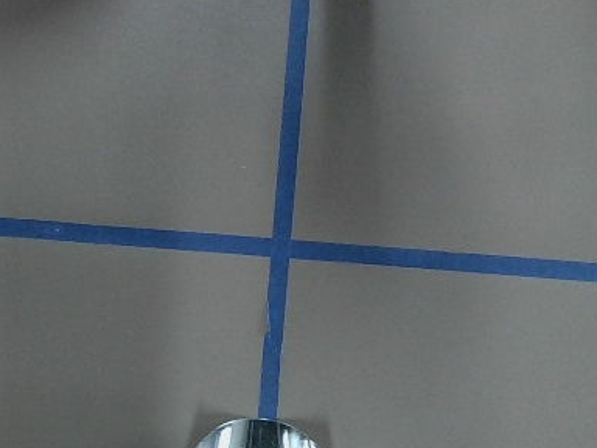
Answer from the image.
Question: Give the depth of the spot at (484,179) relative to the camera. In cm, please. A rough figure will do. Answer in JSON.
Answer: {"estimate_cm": 39}

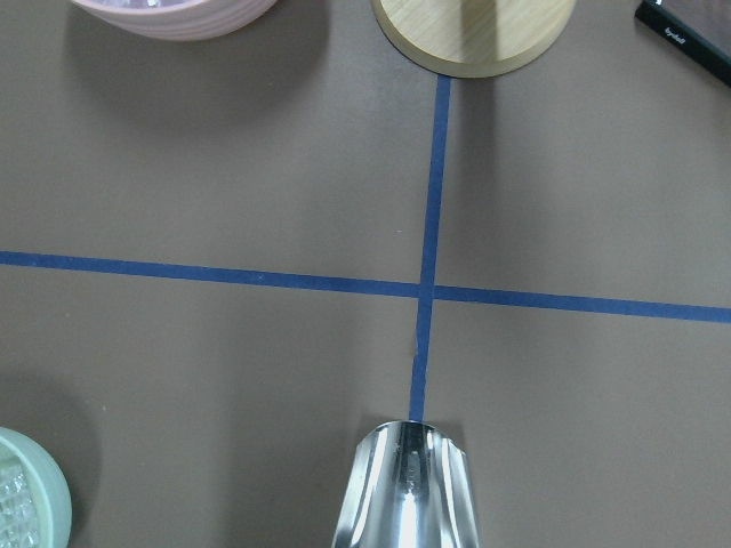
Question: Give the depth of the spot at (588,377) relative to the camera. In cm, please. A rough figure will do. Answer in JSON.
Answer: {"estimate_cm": 36}

